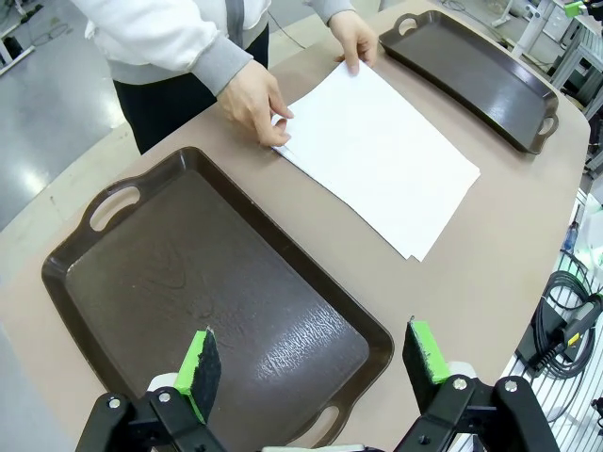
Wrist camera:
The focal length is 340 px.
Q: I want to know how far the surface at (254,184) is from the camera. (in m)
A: 0.462 metres
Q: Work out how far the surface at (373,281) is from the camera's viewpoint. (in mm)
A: 418 millimetres
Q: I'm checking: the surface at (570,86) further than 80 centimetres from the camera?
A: yes
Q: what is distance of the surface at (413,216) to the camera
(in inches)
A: 18.1 inches
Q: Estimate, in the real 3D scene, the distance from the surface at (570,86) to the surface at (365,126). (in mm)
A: 2347 millimetres
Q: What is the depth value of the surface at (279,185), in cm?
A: 46.4 centimetres
